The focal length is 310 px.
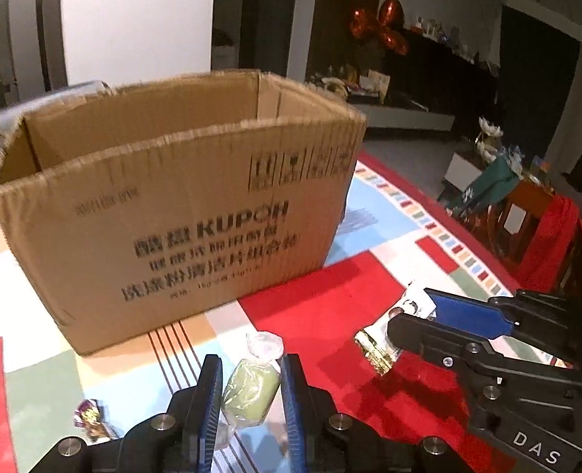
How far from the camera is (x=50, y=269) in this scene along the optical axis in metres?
0.128

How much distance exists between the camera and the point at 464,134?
11.416ft

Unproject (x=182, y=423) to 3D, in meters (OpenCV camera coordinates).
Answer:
(-0.029, 0.050, 0.070)

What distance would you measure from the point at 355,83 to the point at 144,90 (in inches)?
102.48

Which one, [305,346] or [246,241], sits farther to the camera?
[305,346]

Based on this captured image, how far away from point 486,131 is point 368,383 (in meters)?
2.068

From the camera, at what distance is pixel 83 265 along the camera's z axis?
0.140 metres

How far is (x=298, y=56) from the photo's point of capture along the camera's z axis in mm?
2296

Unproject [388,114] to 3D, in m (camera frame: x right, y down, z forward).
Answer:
(0.861, -1.075, 2.493)

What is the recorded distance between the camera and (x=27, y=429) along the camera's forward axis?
12.7 cm

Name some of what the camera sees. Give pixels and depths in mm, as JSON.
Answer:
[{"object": "small purple-wrapped candy", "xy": [91, 419], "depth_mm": 140}, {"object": "open brown cardboard box", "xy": [178, 224], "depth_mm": 166}]

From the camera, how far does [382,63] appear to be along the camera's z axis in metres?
2.389

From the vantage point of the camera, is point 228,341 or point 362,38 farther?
point 362,38

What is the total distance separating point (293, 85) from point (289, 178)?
118 millimetres

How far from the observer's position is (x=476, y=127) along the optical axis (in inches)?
136.64

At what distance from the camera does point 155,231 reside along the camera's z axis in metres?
0.159

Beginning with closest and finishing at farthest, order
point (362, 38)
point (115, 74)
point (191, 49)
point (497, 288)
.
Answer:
point (497, 288) < point (115, 74) < point (191, 49) < point (362, 38)

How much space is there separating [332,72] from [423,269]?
2.479 meters
